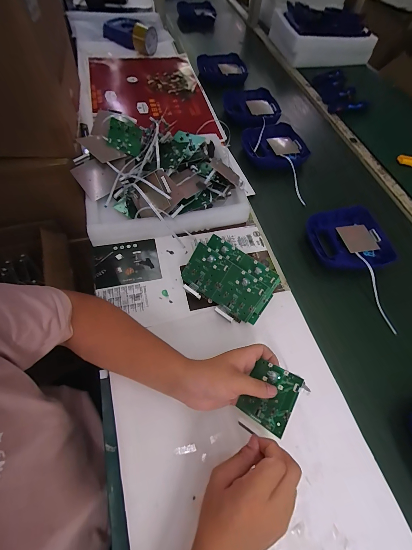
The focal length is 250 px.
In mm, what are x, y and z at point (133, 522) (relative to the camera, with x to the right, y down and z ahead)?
(-97, 328, 329)

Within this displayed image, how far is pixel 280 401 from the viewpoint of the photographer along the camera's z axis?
33.0 centimetres

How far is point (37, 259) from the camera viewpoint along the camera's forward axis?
695 millimetres

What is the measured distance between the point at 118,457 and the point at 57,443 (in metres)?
0.094

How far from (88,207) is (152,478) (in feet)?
1.635

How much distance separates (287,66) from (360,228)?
0.857 m

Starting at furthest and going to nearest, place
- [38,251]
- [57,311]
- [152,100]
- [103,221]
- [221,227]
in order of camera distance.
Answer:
1. [152,100]
2. [38,251]
3. [221,227]
4. [103,221]
5. [57,311]

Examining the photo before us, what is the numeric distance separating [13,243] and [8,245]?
0.52 inches

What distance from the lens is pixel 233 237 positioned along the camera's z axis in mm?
569

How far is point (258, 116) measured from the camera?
2.568 ft

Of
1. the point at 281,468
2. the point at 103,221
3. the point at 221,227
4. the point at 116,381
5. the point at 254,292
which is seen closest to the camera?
the point at 281,468

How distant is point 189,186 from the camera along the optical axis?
1.722 ft

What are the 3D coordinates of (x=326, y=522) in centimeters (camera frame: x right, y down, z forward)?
(16.6, 34.3, 34.2)

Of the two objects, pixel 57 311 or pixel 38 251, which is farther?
pixel 38 251

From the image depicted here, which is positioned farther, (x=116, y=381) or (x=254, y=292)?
(x=254, y=292)

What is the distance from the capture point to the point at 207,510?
0.275 meters

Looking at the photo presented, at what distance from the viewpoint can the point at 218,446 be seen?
374mm

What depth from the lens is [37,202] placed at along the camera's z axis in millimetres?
553

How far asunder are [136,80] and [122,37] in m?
0.371

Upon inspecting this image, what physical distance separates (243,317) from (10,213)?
22.26 inches

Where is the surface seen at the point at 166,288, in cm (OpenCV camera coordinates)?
(-7.8, 2.6, 49.2)

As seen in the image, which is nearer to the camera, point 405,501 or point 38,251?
point 405,501

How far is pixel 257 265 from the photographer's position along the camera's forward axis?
46.3 centimetres
